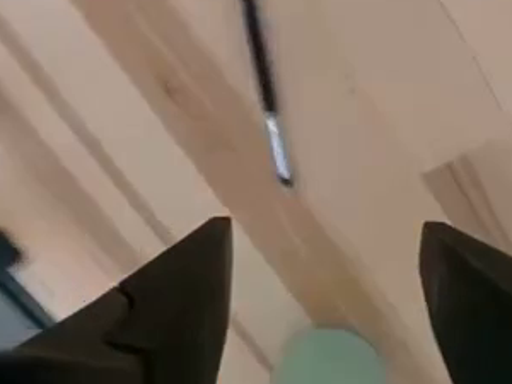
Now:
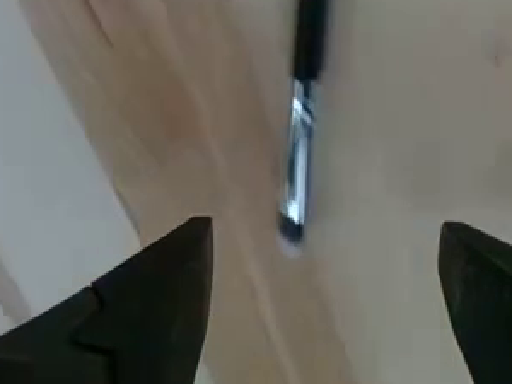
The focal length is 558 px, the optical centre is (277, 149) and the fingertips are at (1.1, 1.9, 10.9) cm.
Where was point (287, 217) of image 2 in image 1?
[281, 176]
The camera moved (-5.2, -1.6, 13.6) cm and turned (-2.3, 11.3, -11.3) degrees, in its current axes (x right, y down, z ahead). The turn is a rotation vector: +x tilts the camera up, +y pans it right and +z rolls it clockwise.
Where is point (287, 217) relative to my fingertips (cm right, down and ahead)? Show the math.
In image 1: (281, 176)
Lens distortion: small
Without the rotation = (281, 176) rotated by (2.3, -11.3, 11.3) degrees = (167, 143)
Shift in x = 167 - 287 = -120 px
Pixels from centre = 167 - 277 = -110 px
Depth = (focal length * move right - pixels from centre * move ahead) / shift = (558 * (-5.2) - (-110) * 13.6) / (-120) = (-2901.6 - (-1496)) / (-120) = -1405.6 / (-120) = 11.7 cm
Right of the camera = (x - centre x) * depth / focal length = (287 - 277) * 11.7 / 558 = 0.2 cm
Down from the camera = (y - centre y) * depth / focal length = (217 - 149) * 11.7 / 558 = 1.4 cm
Offset = (right, down, depth) - fingertips = (0.2, 1.4, 11.7) - (1.1, 1.9, 10.9) = (-0.9, -0.5, 0.8) cm
Would the fingertips close on that exact spot? maybe
